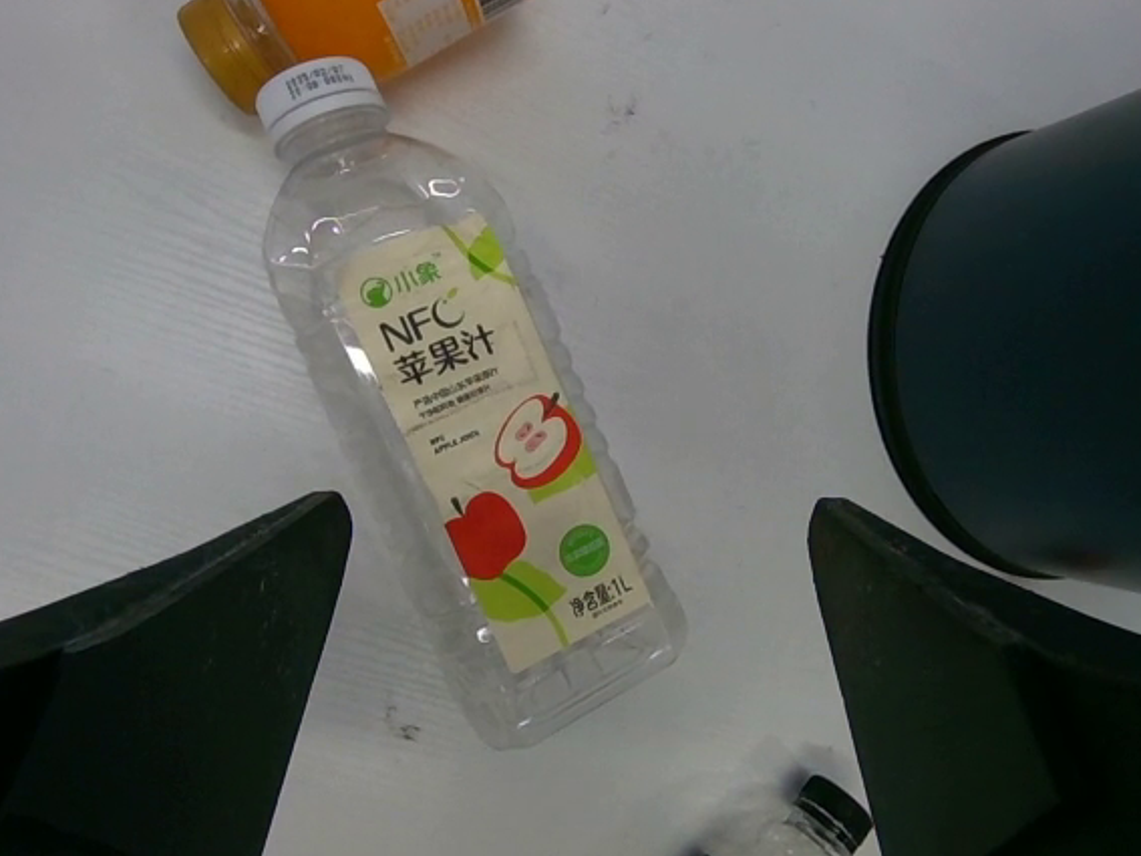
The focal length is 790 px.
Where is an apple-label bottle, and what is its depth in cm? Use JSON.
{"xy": [411, 299], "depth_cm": 23.3}
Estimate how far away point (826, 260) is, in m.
0.367
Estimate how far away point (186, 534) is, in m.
0.286
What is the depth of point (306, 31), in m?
0.253
